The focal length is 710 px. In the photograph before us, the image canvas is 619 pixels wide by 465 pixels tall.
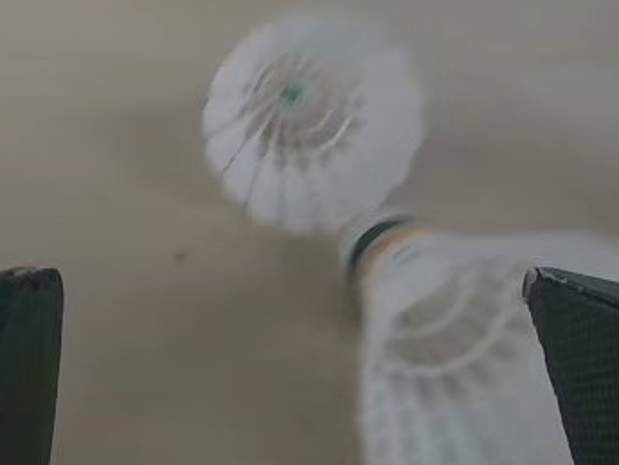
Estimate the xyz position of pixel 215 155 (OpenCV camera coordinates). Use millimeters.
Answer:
(-32, -25, 233)

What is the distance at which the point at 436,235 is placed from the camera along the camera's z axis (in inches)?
8.04

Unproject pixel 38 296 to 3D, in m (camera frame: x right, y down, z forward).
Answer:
(-0.034, 0.008, 0.086)

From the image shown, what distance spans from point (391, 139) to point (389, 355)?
84 mm

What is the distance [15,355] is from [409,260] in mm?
132

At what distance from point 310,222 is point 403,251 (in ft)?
0.152

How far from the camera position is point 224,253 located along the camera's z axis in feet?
0.741

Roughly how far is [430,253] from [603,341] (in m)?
0.107

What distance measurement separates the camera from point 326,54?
0.773 ft

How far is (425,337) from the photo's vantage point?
184 millimetres

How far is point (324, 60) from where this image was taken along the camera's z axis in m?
0.236

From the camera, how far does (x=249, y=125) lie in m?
0.233

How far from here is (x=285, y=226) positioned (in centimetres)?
23.9

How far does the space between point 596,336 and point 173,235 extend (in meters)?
0.159

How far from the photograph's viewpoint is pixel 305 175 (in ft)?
0.766

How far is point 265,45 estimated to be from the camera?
0.754 ft

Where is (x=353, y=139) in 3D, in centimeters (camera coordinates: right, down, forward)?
(1.4, -3.1, 23.8)

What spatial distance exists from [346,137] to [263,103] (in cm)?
3.0
